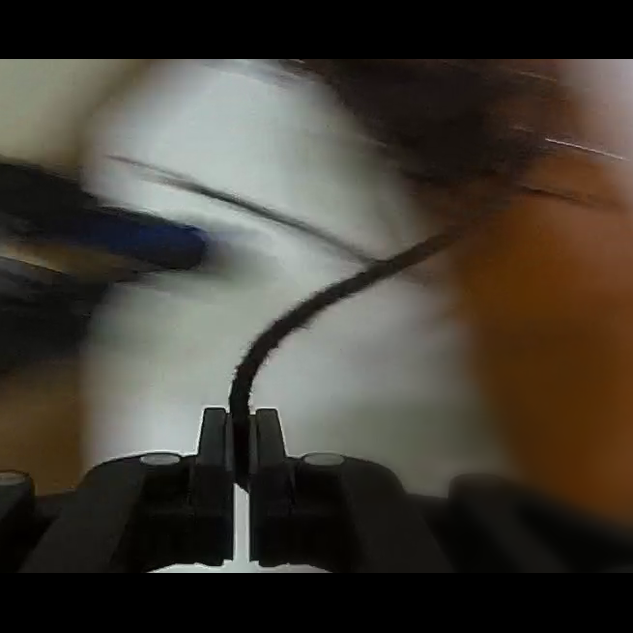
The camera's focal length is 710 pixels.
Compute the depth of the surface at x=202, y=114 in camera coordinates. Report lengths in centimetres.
51.8 cm
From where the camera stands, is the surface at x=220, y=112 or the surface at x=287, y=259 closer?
the surface at x=287, y=259
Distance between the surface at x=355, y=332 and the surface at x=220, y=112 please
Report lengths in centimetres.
21.4 cm
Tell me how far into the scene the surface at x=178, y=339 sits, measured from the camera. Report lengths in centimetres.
48.7 cm
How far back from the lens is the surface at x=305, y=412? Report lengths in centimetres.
39.6 cm
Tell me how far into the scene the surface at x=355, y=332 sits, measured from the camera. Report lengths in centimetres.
38.3 cm
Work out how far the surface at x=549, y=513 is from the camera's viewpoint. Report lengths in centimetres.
8.1 cm
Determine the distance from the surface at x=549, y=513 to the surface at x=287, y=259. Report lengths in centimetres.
35.5 cm
